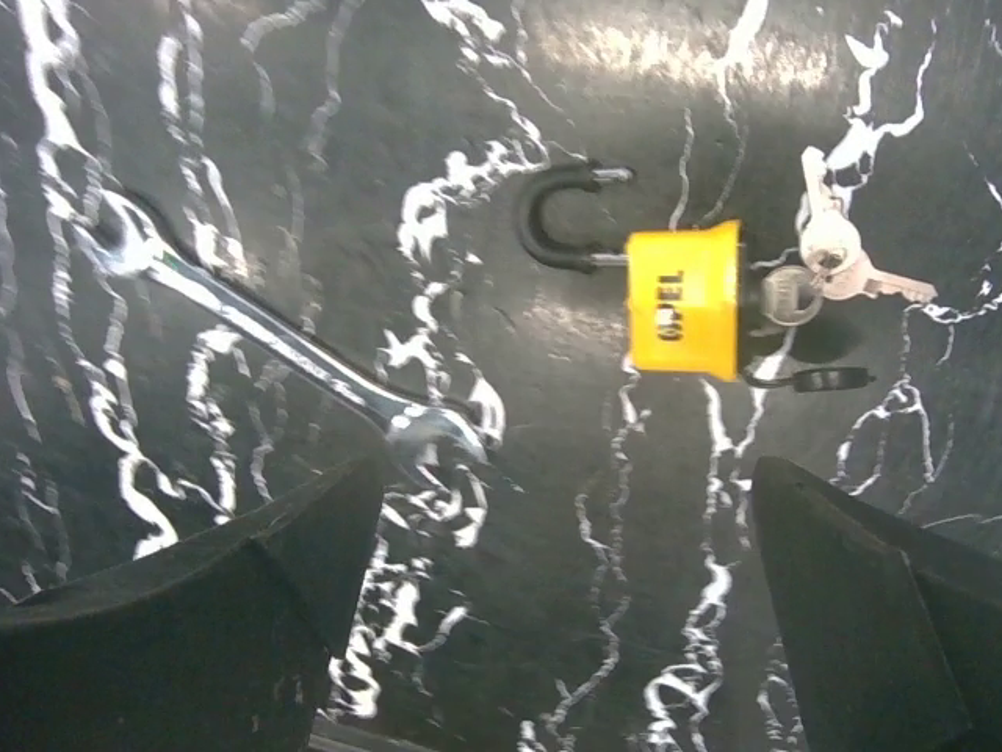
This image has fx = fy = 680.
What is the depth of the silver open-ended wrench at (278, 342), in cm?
27.1
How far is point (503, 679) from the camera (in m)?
0.314
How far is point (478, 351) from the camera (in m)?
0.257
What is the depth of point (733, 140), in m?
0.214
